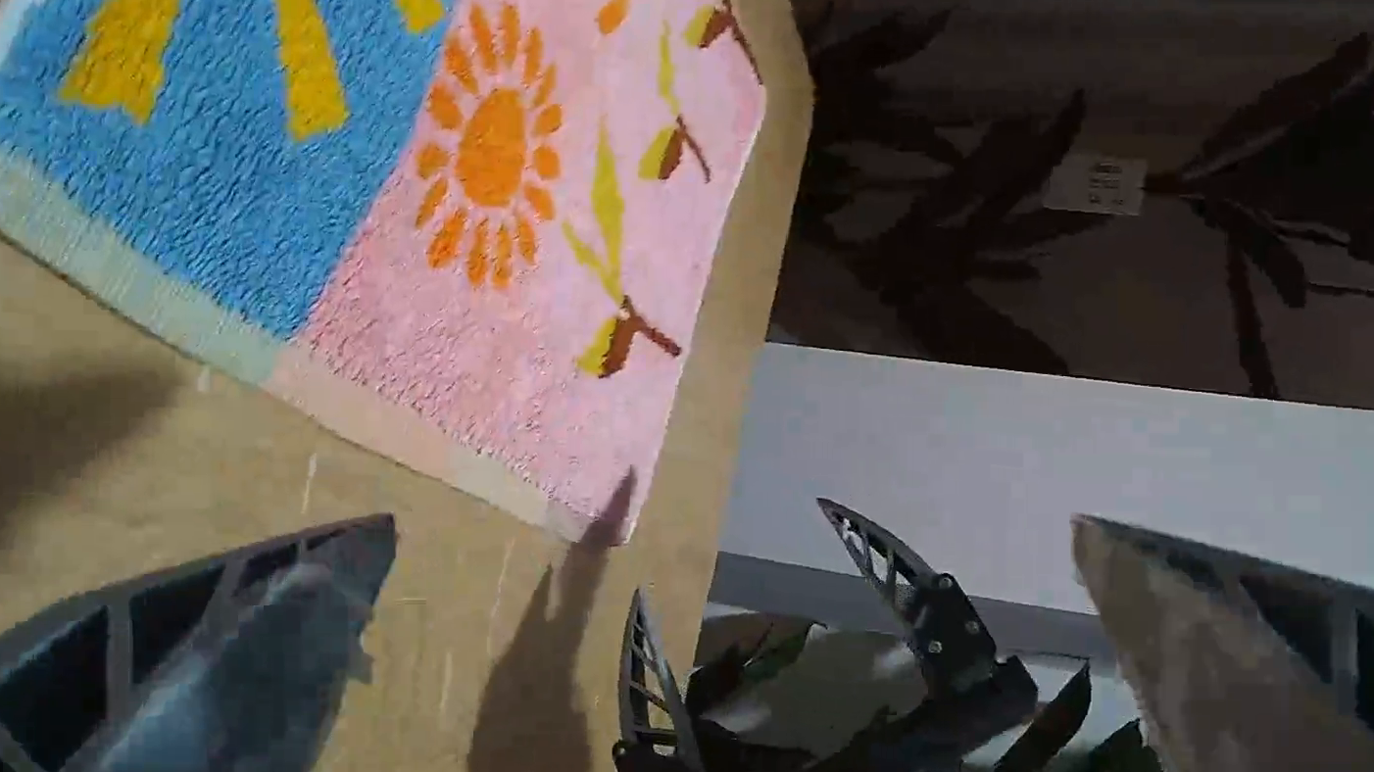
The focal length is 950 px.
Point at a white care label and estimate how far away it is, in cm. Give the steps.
Location: (1089, 185)
Edge pixels: (1048, 179), (1144, 188)
Apparent size = √((1144 − 1048)² + (188 − 179)²) = 96 px
Actual size ≈ 12.2 cm
Distance = focal length × actual size / apparent size = 950 × 12.2 / 96 = 120.7 cm
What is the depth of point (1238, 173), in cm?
118.0
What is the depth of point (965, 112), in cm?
136.1
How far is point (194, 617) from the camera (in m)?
0.079
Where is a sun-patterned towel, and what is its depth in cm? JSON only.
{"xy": [357, 76], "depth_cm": 24.0}
